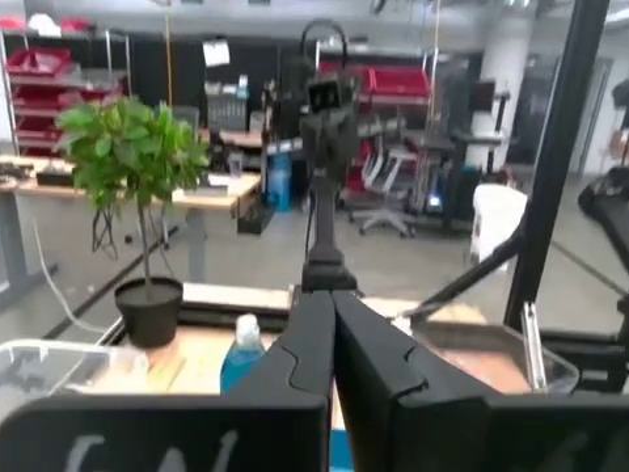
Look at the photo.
[INFO] greater camera distance (point <452, 177>, point <342, 83>): point <452, 177>
[INFO] point <185, 92> camera range: 15 feet
[INFO] point <507, 300> or point <9, 84> in front: point <507, 300>
[INFO] viewer distance to point <429, 161>: 14 feet
[INFO] point <9, 84> ↔ point <341, 345> distance: 18 feet
[INFO] point <185, 92> ↔ point <342, 83> distance: 15 feet
